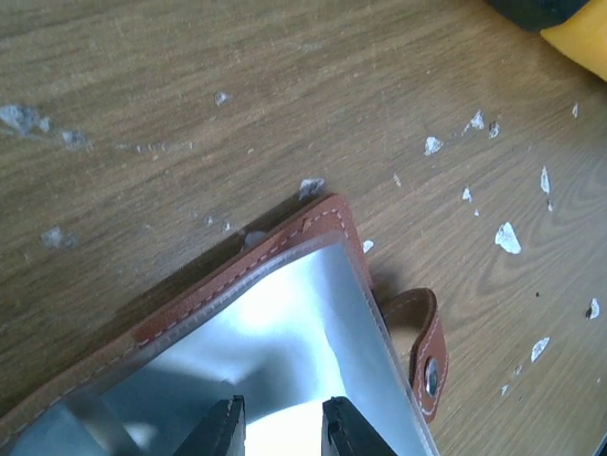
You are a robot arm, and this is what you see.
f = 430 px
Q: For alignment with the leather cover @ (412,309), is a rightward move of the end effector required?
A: Yes
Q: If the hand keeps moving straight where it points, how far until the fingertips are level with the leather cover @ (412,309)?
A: 2.9 cm
